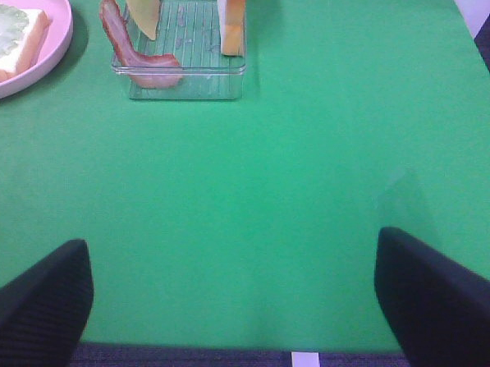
Determine if the red-brown toy bacon strip is positioned left of the end effector. Write 1 for yes and 0 for no. -> 1
Hand frame: the red-brown toy bacon strip's up/down offset from the tool axis? No need to be exact. -> up 45 mm
How far ahead, along the approach direction, is the red-brown toy bacon strip from the gripper fingers? No need to be exact. -> 321 mm
